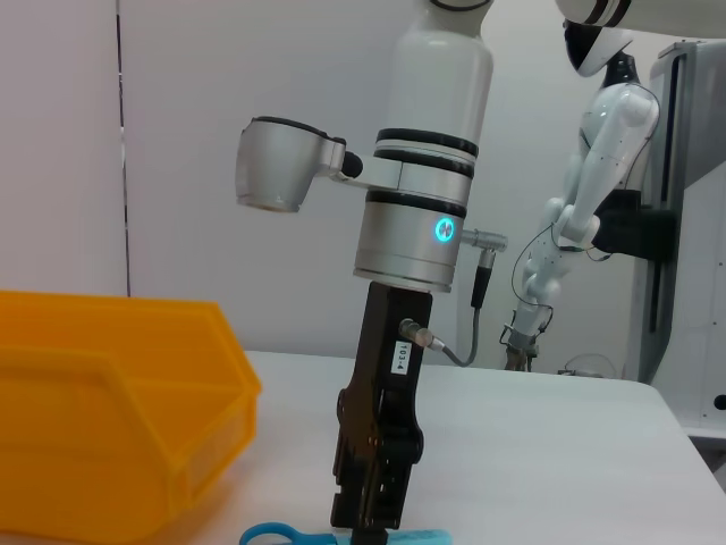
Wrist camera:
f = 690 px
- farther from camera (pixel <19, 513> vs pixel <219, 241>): pixel <219, 241>
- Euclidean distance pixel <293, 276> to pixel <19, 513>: 18 inches
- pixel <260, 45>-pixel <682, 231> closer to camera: pixel <260, 45>
